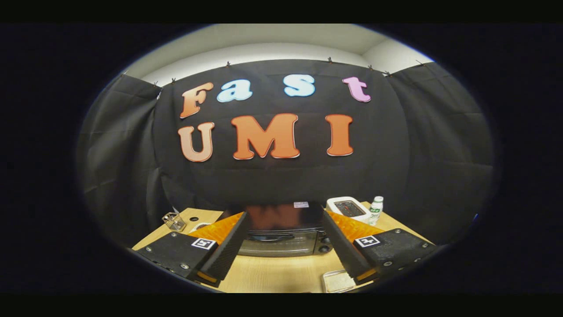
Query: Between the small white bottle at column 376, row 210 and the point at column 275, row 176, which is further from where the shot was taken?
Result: point at column 275, row 176
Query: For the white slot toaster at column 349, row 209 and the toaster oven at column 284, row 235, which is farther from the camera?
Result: white slot toaster
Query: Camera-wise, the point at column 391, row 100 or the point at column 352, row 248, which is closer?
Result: point at column 352, row 248
